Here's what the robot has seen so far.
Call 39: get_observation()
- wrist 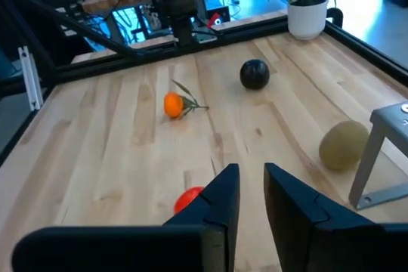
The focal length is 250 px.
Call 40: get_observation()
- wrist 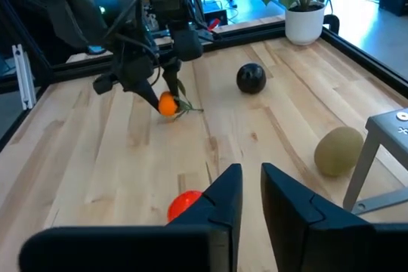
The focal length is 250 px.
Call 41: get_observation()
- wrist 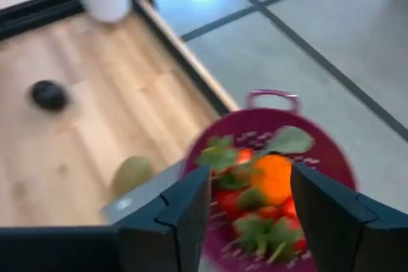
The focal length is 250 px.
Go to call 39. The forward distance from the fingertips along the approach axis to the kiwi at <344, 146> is 180 mm.
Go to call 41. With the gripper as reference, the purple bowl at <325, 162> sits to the right.
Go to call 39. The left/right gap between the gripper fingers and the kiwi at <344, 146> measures 125 mm to the right.
